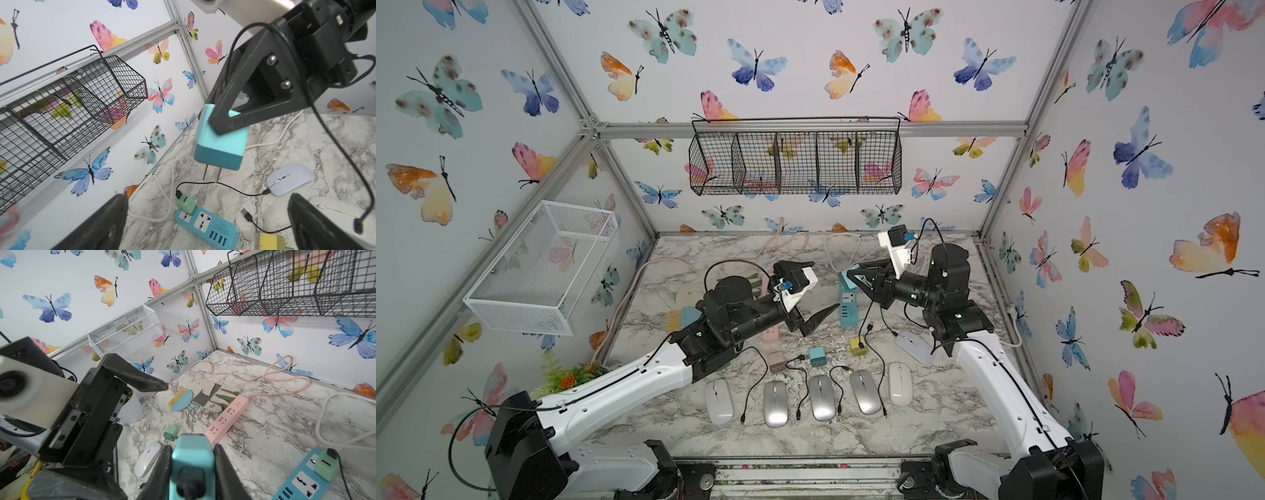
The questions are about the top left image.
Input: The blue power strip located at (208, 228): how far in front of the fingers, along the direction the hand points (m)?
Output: 0.147 meters.
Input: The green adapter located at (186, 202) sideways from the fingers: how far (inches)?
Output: 1.7 inches to the left.
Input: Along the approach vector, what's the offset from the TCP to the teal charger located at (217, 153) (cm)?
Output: 2.3 centimeters.
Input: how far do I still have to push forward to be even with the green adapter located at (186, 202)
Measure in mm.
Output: 186 millimeters.
